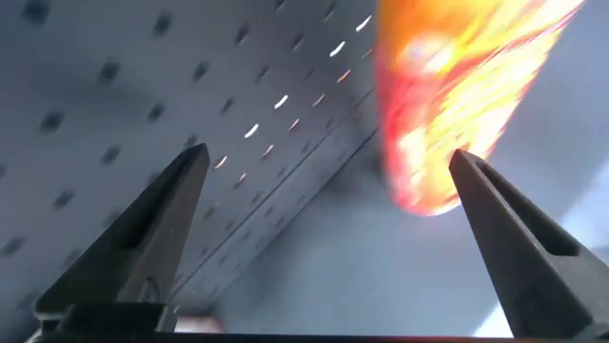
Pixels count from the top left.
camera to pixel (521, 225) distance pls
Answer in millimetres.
85 mm.
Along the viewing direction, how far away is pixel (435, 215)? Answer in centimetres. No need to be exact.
23 cm.
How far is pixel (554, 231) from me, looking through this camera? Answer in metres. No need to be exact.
0.08 m.
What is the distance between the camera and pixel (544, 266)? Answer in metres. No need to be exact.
0.07 m.
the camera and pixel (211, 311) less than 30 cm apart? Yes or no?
Yes.
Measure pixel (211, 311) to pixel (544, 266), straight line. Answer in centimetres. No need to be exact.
22 cm.
